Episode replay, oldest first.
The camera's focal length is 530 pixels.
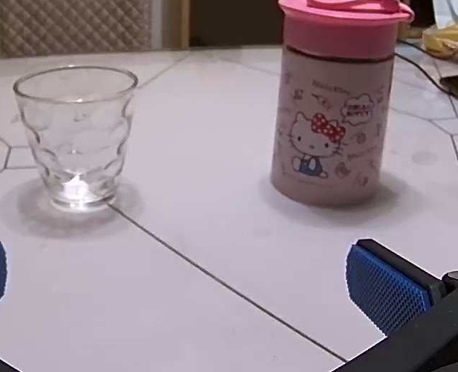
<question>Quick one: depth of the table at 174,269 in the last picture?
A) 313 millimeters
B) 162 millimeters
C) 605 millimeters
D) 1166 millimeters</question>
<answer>A)</answer>
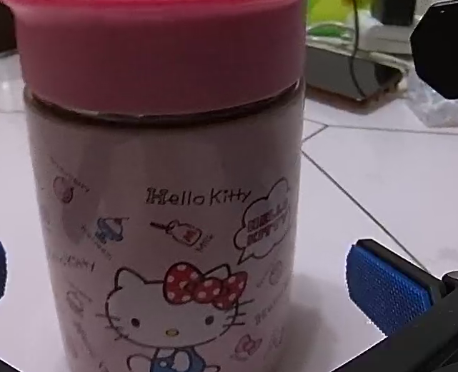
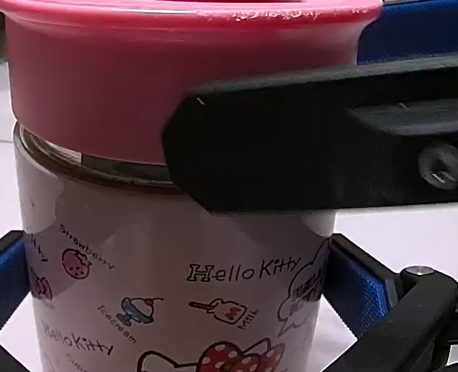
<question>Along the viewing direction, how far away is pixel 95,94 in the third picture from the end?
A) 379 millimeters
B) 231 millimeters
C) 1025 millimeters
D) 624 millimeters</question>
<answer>A)</answer>
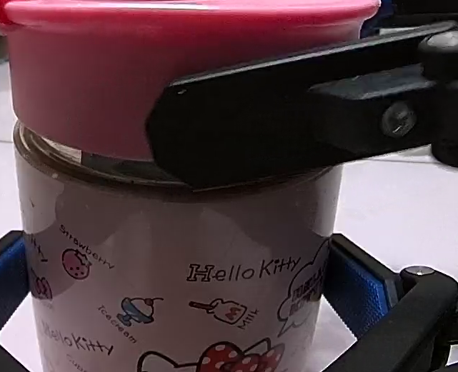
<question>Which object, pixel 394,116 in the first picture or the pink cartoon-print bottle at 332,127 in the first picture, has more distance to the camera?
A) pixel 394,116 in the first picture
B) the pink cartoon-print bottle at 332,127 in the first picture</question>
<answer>A)</answer>
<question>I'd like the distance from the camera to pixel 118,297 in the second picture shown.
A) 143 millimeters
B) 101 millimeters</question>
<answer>A)</answer>
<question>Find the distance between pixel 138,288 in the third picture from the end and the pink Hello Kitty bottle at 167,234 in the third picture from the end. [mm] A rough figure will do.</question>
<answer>19 millimeters</answer>
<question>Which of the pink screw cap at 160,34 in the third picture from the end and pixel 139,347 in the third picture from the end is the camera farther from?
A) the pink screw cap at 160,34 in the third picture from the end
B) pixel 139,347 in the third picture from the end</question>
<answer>B)</answer>
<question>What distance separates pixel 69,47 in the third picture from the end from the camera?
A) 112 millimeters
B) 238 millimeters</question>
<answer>A)</answer>
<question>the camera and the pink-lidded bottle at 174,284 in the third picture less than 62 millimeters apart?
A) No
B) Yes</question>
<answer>A)</answer>
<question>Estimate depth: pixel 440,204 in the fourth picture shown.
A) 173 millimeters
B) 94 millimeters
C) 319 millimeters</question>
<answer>C)</answer>
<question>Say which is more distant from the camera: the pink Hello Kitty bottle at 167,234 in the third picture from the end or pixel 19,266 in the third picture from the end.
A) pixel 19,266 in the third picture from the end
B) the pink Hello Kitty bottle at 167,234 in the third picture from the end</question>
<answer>A)</answer>
